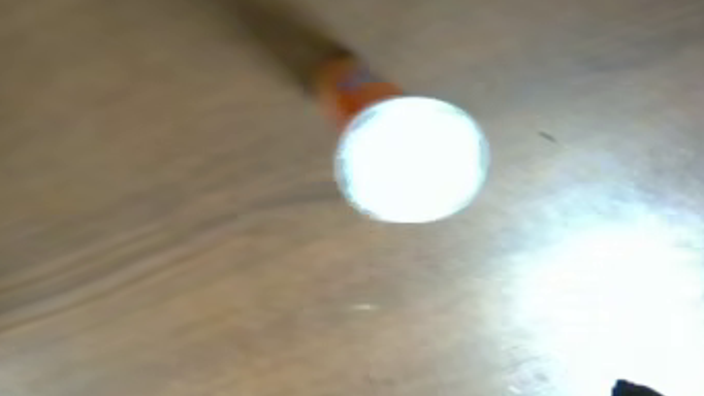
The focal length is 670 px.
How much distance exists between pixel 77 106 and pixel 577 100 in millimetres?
231

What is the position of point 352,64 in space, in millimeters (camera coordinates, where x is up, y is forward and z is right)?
(60, 306, -1)

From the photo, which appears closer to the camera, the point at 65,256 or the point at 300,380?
the point at 65,256

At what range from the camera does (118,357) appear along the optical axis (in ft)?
1.11

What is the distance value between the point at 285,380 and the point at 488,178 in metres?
0.15

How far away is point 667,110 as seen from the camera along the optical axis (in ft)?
1.10

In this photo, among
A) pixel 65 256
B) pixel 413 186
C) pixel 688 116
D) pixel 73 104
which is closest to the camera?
pixel 413 186

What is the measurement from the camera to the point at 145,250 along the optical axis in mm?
321

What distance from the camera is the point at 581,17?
31.7 cm

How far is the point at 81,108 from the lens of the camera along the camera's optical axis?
0.29 m

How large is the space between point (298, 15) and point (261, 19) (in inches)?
0.65

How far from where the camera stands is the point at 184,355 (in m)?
0.34

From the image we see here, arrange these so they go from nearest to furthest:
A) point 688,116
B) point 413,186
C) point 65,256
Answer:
point 413,186, point 65,256, point 688,116

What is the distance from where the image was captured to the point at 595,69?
12.81 inches

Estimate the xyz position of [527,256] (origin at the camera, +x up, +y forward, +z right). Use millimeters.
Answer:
(-29, 350, 84)

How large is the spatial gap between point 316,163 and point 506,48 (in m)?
0.10

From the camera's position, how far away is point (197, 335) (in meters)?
0.34

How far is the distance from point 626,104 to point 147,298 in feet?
0.81

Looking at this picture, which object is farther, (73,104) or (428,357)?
(428,357)

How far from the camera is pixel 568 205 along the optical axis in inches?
13.56

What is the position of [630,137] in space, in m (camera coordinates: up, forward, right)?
(0.029, 0.338, 0.127)

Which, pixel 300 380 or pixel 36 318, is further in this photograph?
pixel 300 380

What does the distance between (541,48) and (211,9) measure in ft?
0.49
